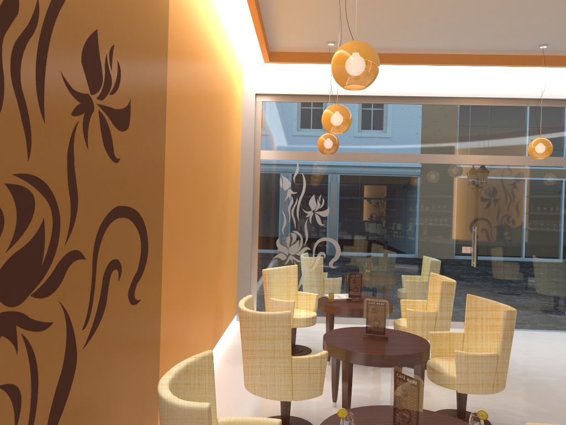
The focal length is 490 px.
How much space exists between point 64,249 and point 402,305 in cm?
466

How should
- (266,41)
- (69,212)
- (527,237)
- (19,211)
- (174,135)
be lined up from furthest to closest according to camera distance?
(527,237) > (266,41) > (174,135) > (69,212) > (19,211)

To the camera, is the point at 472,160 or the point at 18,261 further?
the point at 472,160

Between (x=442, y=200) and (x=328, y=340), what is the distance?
4223mm

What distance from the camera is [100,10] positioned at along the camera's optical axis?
2.38m

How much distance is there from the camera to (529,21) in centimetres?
571

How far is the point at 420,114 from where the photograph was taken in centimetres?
749

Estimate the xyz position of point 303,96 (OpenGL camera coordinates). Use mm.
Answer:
(320, 1786, -7558)

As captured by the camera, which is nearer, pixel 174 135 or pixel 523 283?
pixel 174 135

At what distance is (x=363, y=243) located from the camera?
7537 millimetres

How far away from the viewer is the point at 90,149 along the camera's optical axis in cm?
230

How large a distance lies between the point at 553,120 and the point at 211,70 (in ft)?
17.5

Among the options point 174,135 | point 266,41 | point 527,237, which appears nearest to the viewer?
point 174,135

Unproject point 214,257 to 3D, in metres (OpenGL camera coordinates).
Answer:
(-0.78, -0.51, -5.59)

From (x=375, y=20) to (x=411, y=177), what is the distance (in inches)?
102

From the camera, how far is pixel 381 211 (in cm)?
752

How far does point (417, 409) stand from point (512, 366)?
4127 millimetres

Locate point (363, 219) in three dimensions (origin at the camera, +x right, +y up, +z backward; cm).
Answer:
(124, -11, -753)

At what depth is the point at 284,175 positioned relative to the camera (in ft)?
24.9

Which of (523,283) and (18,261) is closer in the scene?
(18,261)

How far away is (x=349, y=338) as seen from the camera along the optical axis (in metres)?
4.09

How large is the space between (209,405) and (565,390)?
453cm

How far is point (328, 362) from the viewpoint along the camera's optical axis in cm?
553
